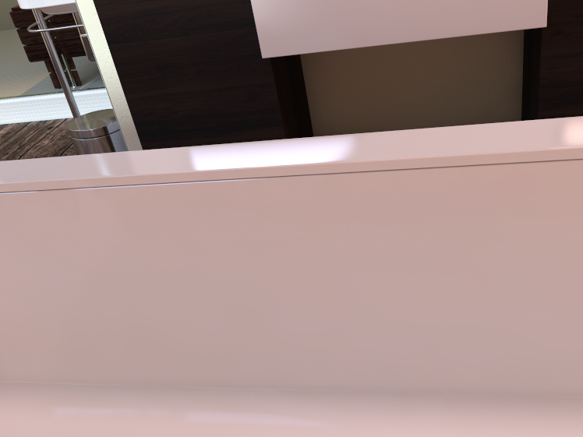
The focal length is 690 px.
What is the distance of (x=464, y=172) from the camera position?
842mm

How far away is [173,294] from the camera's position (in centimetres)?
104

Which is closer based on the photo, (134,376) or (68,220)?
(68,220)

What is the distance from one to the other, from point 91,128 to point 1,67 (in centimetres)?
138

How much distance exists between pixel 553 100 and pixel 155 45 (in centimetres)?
98

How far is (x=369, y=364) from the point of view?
102 cm

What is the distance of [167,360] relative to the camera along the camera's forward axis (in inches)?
43.1

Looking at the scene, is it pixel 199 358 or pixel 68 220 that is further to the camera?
pixel 199 358

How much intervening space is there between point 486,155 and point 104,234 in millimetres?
538

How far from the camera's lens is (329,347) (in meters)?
1.02

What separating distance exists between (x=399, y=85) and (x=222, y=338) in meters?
1.27

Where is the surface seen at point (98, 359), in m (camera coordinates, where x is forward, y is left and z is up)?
(1.12, 0.32, -0.23)

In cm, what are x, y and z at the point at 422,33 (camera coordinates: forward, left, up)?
(156, -29, 41)

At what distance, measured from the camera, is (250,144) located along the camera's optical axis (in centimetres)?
97

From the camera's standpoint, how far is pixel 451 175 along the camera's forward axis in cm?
85

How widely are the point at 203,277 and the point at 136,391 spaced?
26 centimetres

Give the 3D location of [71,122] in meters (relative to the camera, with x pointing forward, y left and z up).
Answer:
(2.48, 0.79, 0.35)

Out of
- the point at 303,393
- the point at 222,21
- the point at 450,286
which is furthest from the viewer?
the point at 222,21

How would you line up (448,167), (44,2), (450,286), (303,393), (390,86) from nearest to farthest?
1. (448,167)
2. (450,286)
3. (303,393)
4. (390,86)
5. (44,2)

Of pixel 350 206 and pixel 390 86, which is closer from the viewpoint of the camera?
pixel 350 206

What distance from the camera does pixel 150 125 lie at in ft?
6.18

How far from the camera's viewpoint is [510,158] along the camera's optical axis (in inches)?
32.4

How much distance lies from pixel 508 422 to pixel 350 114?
1.37 metres
